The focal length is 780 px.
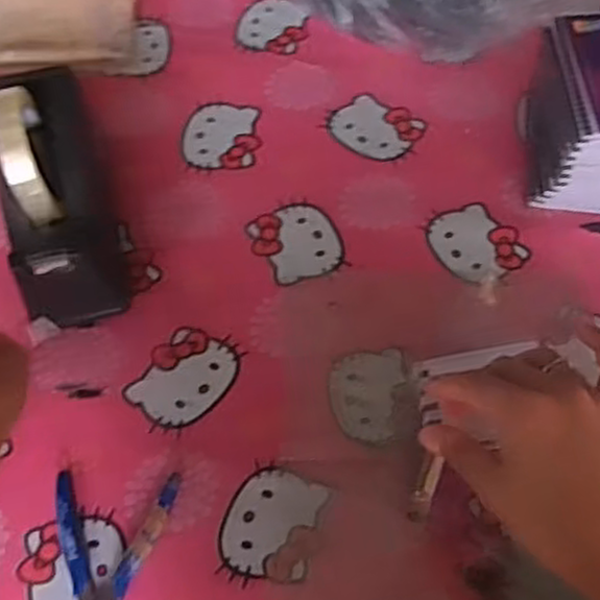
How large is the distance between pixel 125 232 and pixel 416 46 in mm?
338

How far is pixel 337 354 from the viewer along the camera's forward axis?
64.1 cm

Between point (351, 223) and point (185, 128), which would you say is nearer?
point (351, 223)

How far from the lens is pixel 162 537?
0.576m

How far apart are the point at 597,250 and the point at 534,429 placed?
0.377 metres

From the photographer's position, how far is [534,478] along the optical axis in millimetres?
341

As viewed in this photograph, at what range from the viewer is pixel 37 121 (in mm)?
672

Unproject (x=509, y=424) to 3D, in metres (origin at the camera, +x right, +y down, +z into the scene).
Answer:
(0.100, 0.059, 0.360)

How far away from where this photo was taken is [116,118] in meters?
0.782

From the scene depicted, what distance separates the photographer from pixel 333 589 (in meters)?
0.546

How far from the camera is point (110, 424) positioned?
625 mm

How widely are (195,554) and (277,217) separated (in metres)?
0.298

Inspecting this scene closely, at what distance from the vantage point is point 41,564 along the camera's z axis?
57.4cm

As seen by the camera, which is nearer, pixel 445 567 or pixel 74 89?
pixel 445 567

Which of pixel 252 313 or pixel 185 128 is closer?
pixel 252 313

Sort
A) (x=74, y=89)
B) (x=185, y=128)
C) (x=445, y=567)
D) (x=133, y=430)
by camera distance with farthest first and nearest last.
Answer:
1. (x=185, y=128)
2. (x=74, y=89)
3. (x=133, y=430)
4. (x=445, y=567)

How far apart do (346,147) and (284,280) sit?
15.7 centimetres

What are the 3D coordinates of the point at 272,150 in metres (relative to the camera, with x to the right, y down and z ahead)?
(-0.023, -0.141, 0.750)

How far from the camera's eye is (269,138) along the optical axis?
2.486ft

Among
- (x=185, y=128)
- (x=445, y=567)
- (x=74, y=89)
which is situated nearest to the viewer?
(x=445, y=567)

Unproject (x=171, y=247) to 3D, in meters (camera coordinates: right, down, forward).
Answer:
(-0.110, -0.045, 0.703)

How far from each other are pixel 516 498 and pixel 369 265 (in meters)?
0.354

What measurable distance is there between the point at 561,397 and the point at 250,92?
0.533 meters
